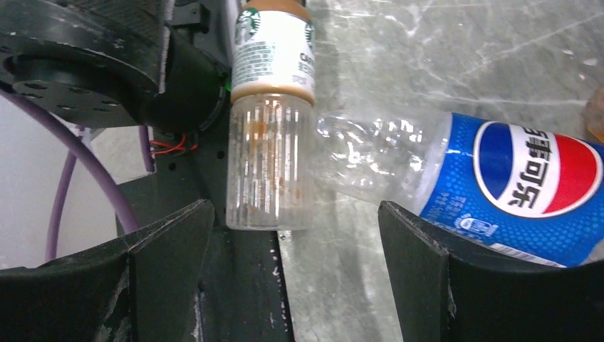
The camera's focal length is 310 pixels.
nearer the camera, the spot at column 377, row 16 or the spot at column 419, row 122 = spot at column 419, row 122
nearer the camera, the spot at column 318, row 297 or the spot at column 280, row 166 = spot at column 280, row 166
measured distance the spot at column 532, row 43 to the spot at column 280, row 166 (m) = 0.175
